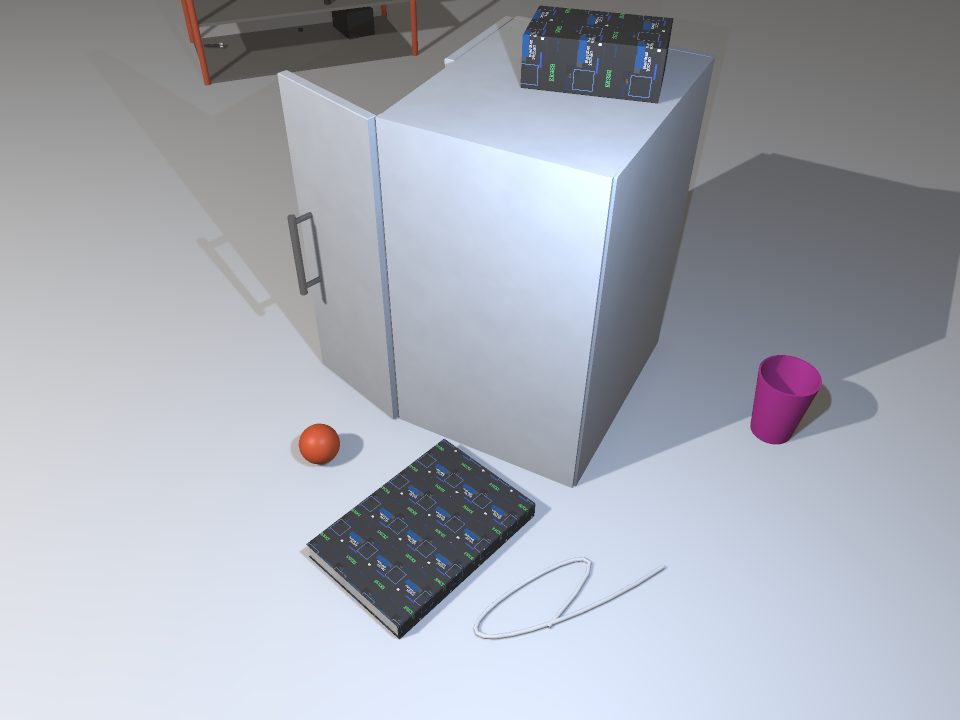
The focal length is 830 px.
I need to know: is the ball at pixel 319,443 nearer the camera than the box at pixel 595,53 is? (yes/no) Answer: no
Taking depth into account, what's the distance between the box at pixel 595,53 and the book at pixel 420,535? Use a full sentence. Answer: A straight line from the box at pixel 595,53 to the book at pixel 420,535 would be 612 millimetres long.
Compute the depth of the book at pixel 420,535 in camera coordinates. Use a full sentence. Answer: Along the camera's viewing axis, the book at pixel 420,535 is 1049 millimetres out.
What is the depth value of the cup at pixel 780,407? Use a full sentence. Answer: The distance between the camera and the cup at pixel 780,407 comes out to 1147 millimetres.
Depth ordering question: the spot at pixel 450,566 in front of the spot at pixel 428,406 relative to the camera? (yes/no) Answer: yes
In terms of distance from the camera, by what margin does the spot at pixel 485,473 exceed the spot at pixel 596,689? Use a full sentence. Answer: Along the optical axis, the spot at pixel 485,473 lies beyond the spot at pixel 596,689 by 197 millimetres.
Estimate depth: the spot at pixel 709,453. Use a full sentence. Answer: The spot at pixel 709,453 has a depth from the camera of 1192 millimetres.
